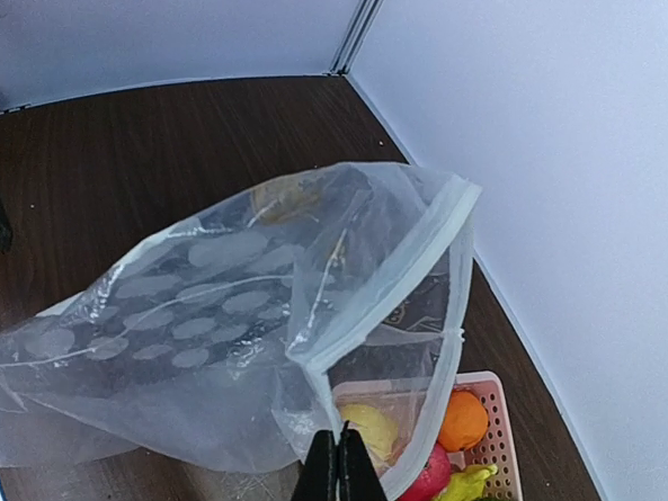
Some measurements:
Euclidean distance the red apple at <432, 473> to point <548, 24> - 580 millimeters.
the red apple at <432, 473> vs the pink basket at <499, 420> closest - The red apple.
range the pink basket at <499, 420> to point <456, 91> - 500 millimeters.
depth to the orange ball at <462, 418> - 366 millimeters.
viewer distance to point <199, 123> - 542 millimeters.
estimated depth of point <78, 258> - 373 millimeters.
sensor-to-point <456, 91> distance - 577 millimeters.
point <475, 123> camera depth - 564 millimeters.
